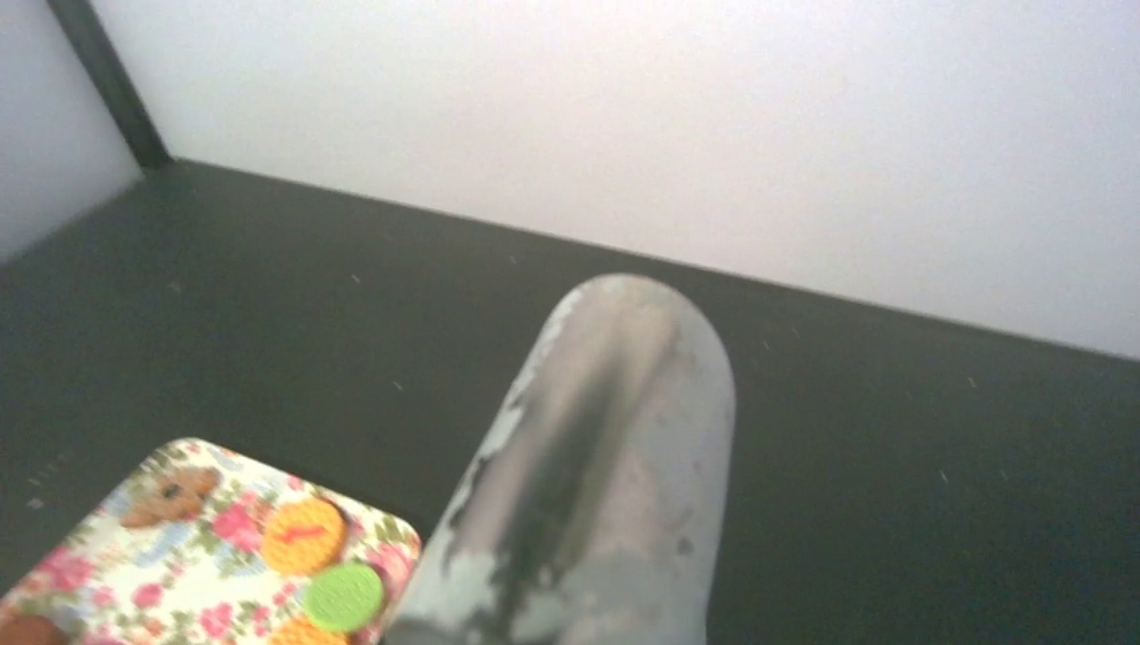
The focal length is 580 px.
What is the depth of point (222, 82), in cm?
65.7
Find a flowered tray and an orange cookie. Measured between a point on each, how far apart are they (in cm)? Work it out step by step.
Flowered tray: pixel (168, 583), depth ≈ 35.3 cm
Orange cookie: pixel (307, 530), depth ≈ 36.5 cm
Gap across the image ≈ 8.6 cm
Depth gap = 36.5 − 35.3 = 1.2 cm
Straight-line distance = √(gap across the image² + depth gap²) = √(8.6² + 1.2²) = 8.7 cm
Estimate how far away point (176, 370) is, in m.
0.481
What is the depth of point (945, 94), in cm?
43.2
